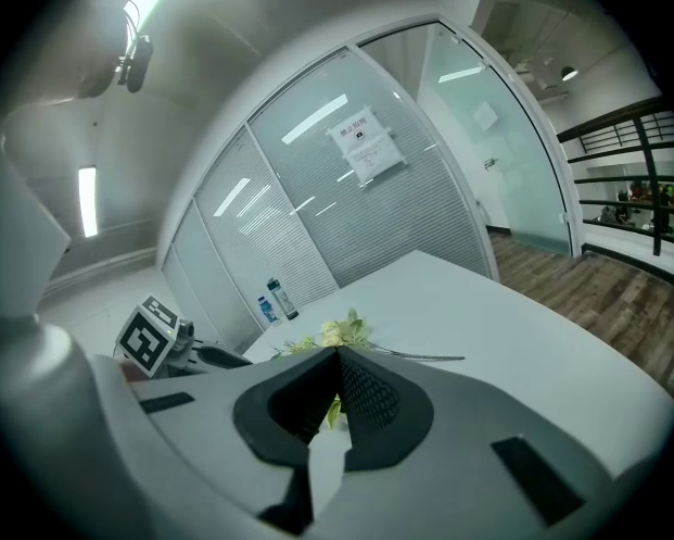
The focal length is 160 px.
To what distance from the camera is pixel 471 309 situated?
26.6 cm

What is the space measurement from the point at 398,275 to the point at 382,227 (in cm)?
52.0

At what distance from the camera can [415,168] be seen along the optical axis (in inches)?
34.95

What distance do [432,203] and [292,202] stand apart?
1010 millimetres

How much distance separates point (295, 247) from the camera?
1298 mm

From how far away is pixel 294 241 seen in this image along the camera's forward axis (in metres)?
1.287

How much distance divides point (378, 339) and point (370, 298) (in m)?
0.252

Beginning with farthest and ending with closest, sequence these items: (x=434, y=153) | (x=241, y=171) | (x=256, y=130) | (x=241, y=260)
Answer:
(x=241, y=260)
(x=241, y=171)
(x=256, y=130)
(x=434, y=153)

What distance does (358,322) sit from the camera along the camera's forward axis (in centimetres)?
34.0

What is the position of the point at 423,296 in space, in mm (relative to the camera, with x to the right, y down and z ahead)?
(236, 72, 412)

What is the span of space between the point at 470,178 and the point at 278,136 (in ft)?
6.878

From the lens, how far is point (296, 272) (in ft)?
4.482

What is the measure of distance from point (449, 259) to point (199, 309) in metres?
3.388

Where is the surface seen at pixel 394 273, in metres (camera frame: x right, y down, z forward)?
(0.255, 0.015, 0.701)

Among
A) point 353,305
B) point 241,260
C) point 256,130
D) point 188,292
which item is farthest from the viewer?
point 188,292

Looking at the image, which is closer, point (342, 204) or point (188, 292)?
point (342, 204)

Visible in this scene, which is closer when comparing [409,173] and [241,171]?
[409,173]

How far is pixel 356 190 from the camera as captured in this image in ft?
3.410

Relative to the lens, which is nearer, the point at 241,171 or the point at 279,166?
the point at 279,166

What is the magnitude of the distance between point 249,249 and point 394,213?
133.0 cm

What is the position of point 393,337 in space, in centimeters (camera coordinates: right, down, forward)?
(12.4, 14.9, 33.6)

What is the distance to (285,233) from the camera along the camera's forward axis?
1.289m

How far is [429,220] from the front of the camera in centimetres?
96.0
